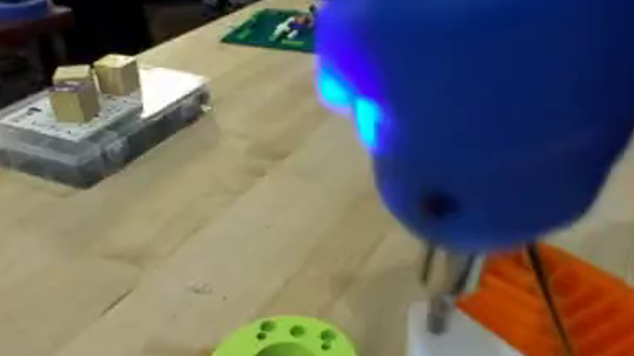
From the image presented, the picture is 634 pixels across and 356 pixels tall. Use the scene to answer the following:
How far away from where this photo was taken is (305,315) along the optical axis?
407 mm

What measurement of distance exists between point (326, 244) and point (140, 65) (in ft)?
1.510

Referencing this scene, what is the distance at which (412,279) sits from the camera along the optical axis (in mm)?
434

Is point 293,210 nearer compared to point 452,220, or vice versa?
point 452,220

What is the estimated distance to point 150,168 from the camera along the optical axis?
583 millimetres

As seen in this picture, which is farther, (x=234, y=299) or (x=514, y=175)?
(x=234, y=299)

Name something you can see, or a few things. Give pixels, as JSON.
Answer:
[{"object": "clear box", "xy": [93, 127]}]

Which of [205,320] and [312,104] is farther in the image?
[312,104]

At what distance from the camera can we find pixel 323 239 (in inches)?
18.90

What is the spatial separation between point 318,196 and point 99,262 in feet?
0.601

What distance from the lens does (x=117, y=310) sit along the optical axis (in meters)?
0.419

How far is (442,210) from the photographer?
0.237 ft

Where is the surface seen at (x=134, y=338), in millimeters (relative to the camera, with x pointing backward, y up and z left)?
(-395, -104, 117)

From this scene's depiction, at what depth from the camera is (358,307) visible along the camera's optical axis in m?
0.411

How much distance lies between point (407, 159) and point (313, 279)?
0.376 metres

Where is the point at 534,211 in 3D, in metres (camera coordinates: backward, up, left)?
(-0.068, -0.004, -0.026)

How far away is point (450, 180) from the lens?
0.224 feet
